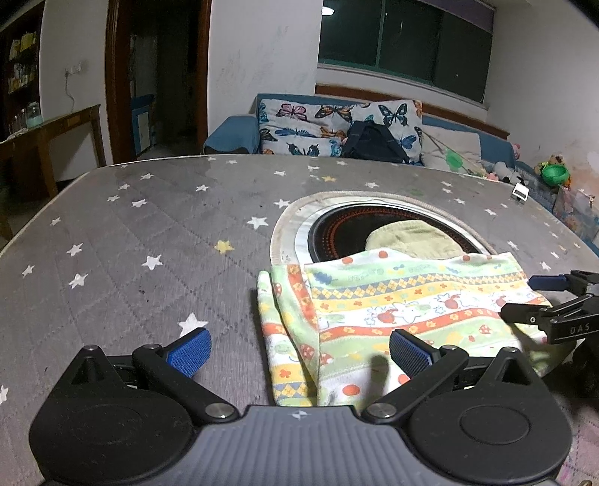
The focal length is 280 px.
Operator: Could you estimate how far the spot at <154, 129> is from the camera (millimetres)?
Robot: In camera coordinates, the spot at <154, 129> has a depth of 2875 mm.
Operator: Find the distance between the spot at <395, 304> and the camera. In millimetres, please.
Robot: Seen from the camera, the spot at <395, 304> lies at a depth of 215 mm.
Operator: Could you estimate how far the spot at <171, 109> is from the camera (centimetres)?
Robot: The spot at <171, 109> is at a depth of 306.4 cm.
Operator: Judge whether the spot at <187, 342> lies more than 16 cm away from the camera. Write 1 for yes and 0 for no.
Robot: 0
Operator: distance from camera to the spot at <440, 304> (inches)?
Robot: In this image, the depth of the spot at <440, 304> is roughly 8.4 in.
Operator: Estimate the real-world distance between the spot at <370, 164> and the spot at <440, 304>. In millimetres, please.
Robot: The distance separating the spot at <370, 164> and the spot at <440, 304> is roughly 423 mm.
